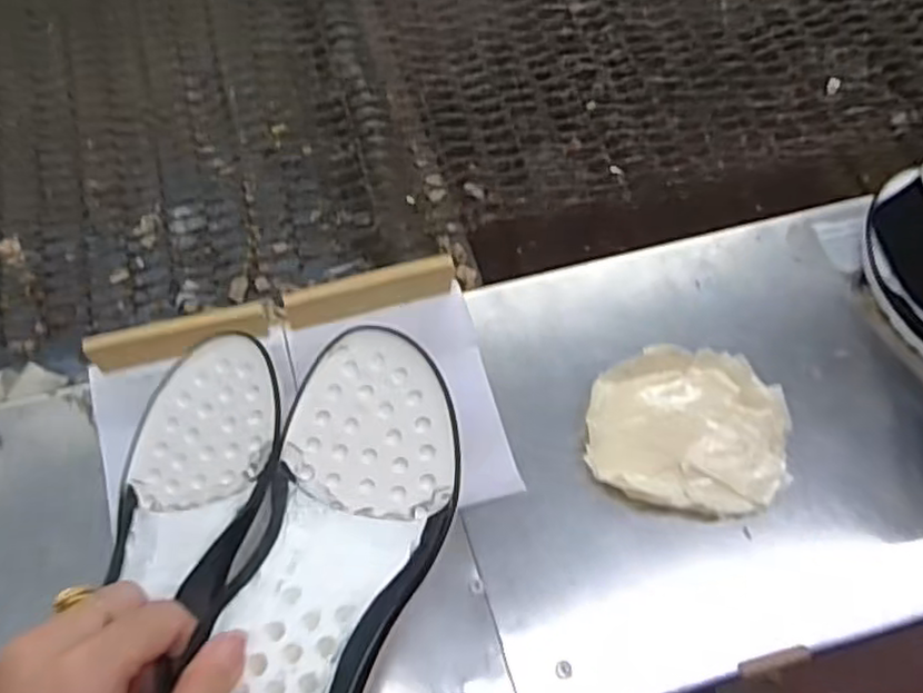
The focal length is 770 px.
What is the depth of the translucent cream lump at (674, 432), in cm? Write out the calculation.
Edge pixels: (584, 430), (791, 430)
Physical size ≈ 12.2 cm
Size in pixels = 791 − 584 = 207 px
Distance = focal length × physical size ÷ size in pixels = 770 × 12.2 ÷ 207 = 45.4 cm
